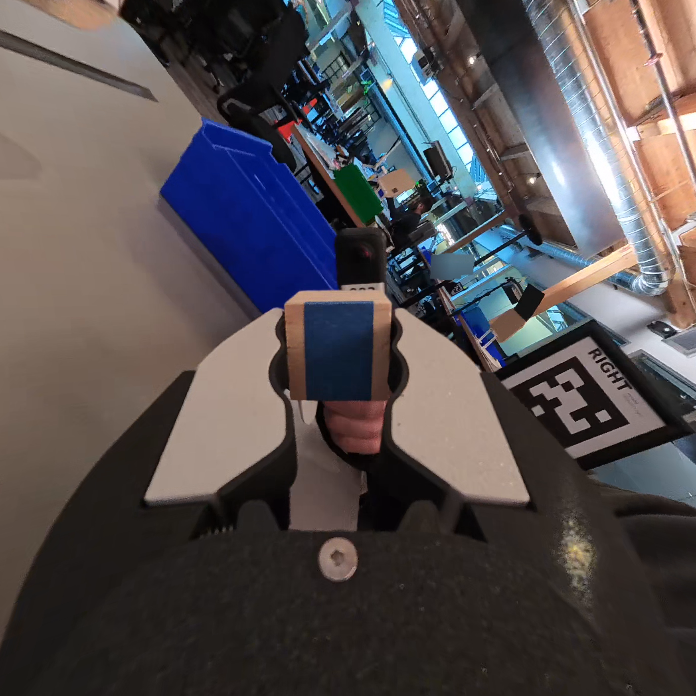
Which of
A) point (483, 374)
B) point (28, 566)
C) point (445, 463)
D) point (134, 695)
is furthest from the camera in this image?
point (28, 566)

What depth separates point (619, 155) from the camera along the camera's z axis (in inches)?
117.42

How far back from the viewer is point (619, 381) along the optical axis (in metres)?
0.639

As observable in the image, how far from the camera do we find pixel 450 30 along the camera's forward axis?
4689 millimetres

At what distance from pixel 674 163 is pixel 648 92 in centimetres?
73.9

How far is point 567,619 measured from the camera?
45mm

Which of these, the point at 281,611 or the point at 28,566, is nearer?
the point at 281,611

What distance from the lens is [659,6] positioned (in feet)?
8.173

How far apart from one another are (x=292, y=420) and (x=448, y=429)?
0.037 m

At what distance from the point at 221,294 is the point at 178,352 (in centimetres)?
11.3

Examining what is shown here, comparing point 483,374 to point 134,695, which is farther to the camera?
point 483,374

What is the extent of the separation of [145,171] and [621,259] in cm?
485.5

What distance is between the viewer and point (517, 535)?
5.7 cm

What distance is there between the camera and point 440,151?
2427 millimetres

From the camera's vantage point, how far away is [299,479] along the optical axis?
12.83 inches

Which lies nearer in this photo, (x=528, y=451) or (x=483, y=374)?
(x=528, y=451)

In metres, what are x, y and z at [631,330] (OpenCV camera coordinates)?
(3.737, -0.245, 4.305)

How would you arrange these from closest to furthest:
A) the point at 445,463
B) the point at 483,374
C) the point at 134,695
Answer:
the point at 134,695 < the point at 445,463 < the point at 483,374

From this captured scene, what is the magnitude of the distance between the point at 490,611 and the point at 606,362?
0.786 meters

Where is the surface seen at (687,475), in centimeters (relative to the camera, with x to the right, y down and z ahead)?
(348.7, 130.0, 343.6)

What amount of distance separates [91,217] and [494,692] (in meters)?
0.370

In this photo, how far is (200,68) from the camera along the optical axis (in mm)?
3089

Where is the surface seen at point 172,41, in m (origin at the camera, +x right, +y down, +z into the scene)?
(-1.615, -2.815, 2.802)
